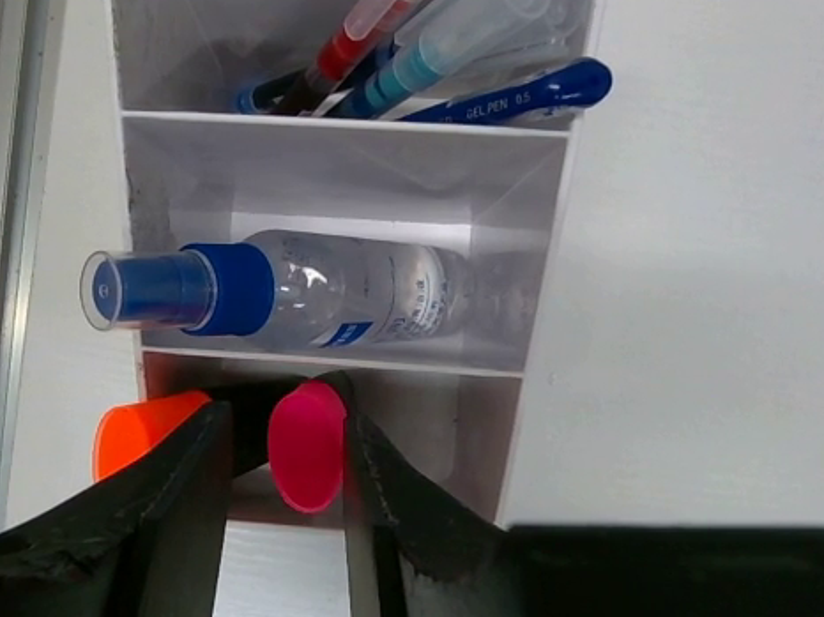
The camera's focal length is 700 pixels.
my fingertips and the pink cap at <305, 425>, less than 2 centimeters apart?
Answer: Yes.
